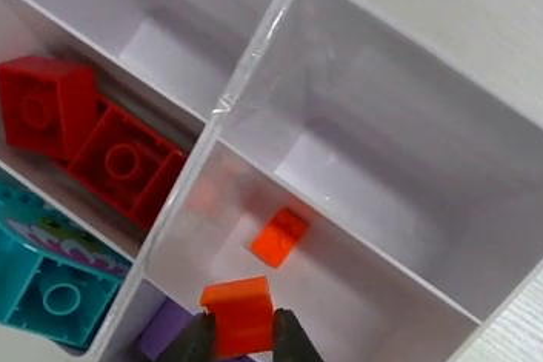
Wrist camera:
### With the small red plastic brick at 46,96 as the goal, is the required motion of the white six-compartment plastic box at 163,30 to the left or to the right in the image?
left

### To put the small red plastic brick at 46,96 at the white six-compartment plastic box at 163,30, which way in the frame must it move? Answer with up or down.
up

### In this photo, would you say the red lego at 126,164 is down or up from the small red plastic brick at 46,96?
down

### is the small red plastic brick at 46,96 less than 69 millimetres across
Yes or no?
yes

